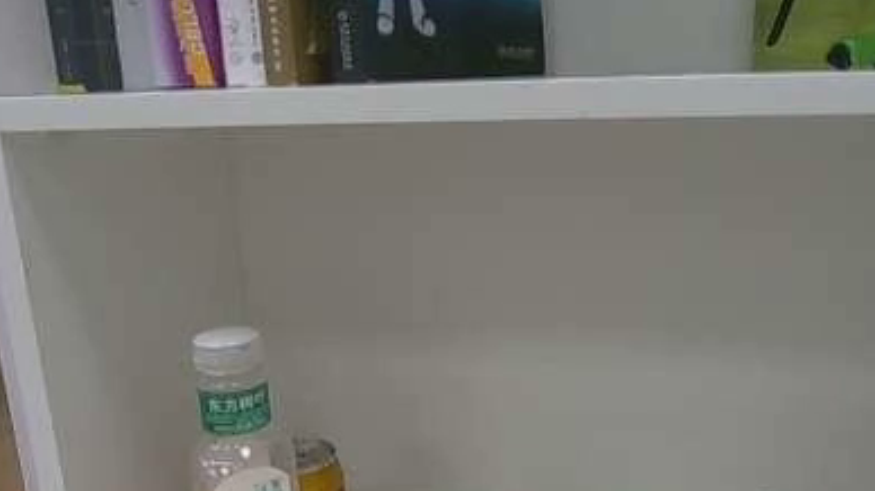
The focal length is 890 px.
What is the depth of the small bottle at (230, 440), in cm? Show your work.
True size ~ 5.1 cm
Opposite edges: (199, 442), (287, 437)
Size in the image = sqrt((287 - 199)**2 + (442 - 437)**2) = 88 px
Distance from the camera = focal length * true size / size in the image = 890 * 5.1 / 88 = 51.6 cm
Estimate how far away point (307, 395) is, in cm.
75.2
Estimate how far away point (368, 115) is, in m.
0.409
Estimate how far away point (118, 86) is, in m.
0.533
